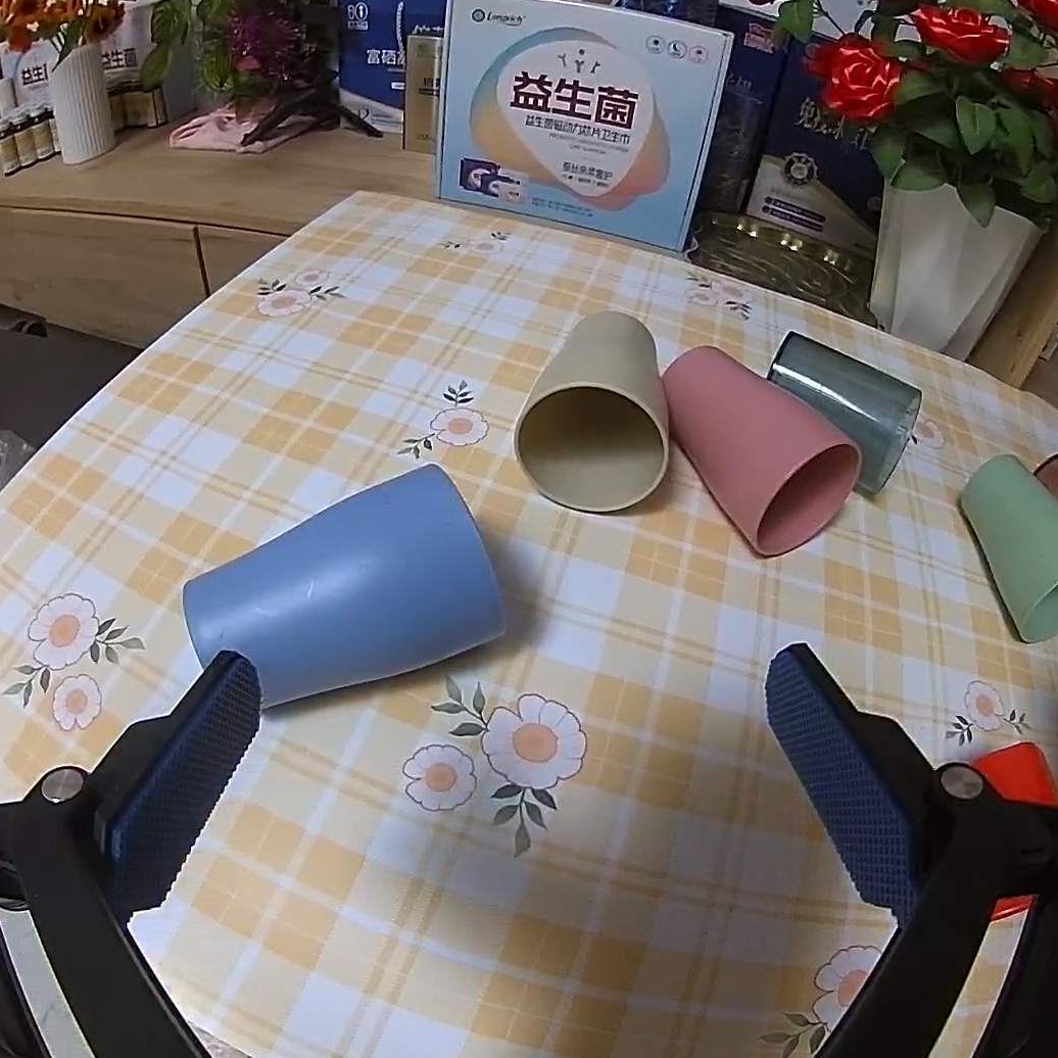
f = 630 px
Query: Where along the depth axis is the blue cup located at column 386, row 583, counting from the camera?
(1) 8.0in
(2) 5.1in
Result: (1)
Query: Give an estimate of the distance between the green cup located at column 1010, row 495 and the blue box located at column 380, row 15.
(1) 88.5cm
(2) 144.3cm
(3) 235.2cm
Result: (1)
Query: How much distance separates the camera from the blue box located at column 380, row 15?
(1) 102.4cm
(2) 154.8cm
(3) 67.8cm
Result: (3)
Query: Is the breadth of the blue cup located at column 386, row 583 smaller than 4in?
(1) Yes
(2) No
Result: (1)
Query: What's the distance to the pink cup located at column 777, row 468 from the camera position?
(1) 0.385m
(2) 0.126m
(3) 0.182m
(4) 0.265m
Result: (4)
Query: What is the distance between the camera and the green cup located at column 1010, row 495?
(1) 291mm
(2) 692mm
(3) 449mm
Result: (1)
